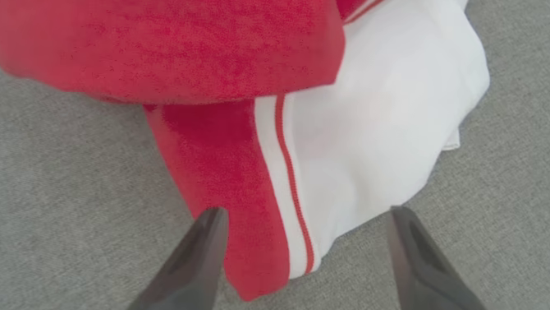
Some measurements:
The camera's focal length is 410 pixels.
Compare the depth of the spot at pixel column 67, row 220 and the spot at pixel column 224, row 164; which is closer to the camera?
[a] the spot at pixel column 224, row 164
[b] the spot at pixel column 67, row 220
a

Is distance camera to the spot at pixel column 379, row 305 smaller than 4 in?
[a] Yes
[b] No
b

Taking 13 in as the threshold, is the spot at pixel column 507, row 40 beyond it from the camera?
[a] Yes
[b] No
b

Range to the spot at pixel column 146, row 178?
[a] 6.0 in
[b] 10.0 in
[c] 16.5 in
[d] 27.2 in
a

